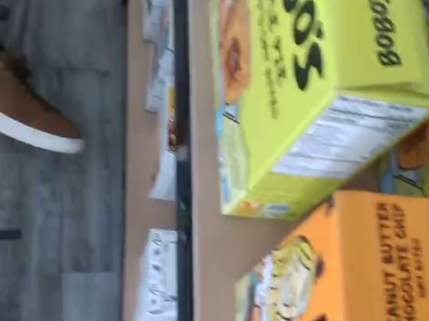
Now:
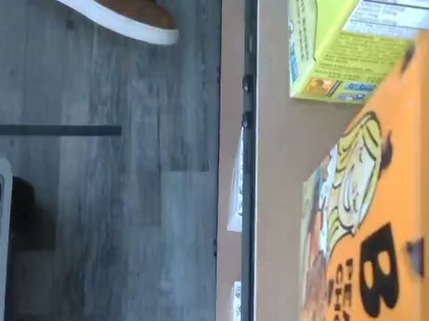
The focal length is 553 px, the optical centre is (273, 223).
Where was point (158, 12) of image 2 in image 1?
[65, 123]
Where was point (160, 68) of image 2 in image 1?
[64, 173]
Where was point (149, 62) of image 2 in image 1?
[53, 169]
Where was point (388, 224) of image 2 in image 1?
[323, 315]
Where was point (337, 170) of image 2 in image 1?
[273, 275]
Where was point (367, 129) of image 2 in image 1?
[301, 248]
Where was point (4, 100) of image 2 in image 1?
out of view
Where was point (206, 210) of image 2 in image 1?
[110, 310]
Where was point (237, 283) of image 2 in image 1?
out of view
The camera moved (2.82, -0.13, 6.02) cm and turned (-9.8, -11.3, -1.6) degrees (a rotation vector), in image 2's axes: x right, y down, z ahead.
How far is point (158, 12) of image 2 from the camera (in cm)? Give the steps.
Match in image 1: (65, 123)
Lens distortion: small
Without the rotation = (65, 123) rotated by (9.8, 11.3, 1.6) degrees = (180, 25)
Disparity in x = 180 - 158 = 22 px
Pixels from centre = 180 - 273 = -93 px
Depth = (focal length * move right - pixels from centre * move ahead) / disparity = (553 * 2.82 - (-93) * 6.02) / 22 = (1559.46 - (-559.86)) / 22 = 2119.32 / 22 = 96.3 cm
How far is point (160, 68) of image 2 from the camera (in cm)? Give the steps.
Match in image 1: (64, 173)
Lens distortion: small
Without the rotation = (64, 173) rotated by (9.8, 11.3, 1.6) degrees = (180, 76)
Disparity in x = 180 - 160 = 20 px
Pixels from centre = 180 - 273 = -93 px
Depth = (focal length * move right - pixels from centre * move ahead) / disparity = (553 * 2.82 - (-93) * 6.02) / 20 = (1559.46 - (-559.86)) / 20 = 2119.32 / 20 = 106.0 cm
